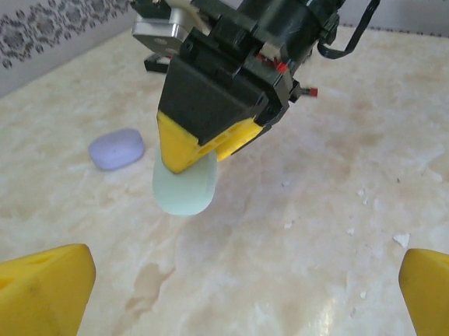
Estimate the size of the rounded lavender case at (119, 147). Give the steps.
Real size ~ 5.7 cm
Endpoints: (92, 159), (141, 139)
Size in the image = sqrt((141 - 92)**2 + (159 - 139)**2) = 53 px
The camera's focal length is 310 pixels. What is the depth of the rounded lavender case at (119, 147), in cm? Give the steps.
Distance from the camera = focal length * real size / size in the image = 310 * 5.7 / 53 = 33.3 cm
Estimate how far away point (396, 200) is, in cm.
29.0
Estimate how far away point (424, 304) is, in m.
0.081
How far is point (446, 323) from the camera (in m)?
0.073
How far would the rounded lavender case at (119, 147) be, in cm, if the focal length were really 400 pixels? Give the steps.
Distance from the camera = focal length * real size / size in the image = 400 * 5.7 / 53 = 43.0 cm
